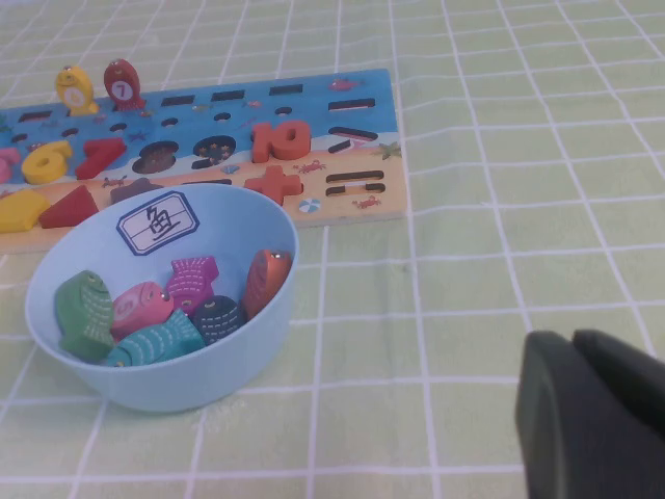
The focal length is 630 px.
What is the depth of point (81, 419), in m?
0.269
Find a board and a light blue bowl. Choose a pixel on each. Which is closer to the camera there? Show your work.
Board: at (190, 135), depth: about 42.8 cm
Light blue bowl: at (241, 222), depth: about 31.4 cm
Comparison: 31.4 < 42.8
Answer: light blue bowl
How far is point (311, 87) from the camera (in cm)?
45.9
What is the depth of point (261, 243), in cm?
30.8
